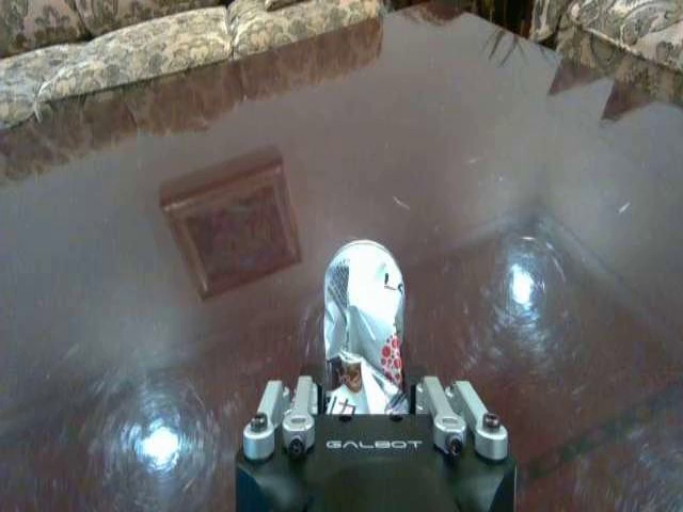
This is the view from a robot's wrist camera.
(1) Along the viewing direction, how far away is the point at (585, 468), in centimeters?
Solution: 19.8
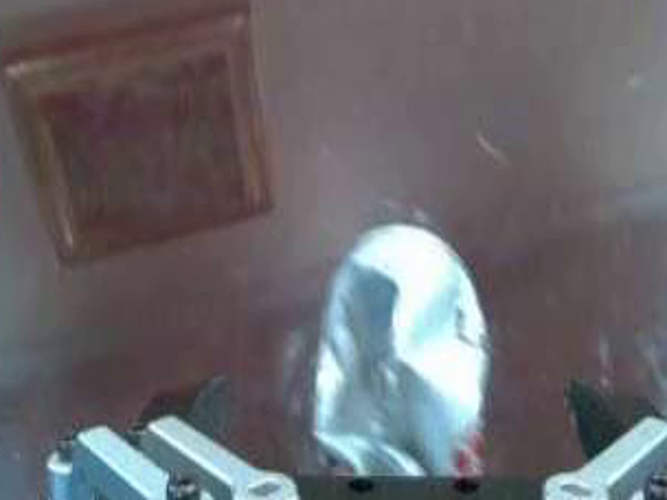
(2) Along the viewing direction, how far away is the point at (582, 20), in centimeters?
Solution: 45.2
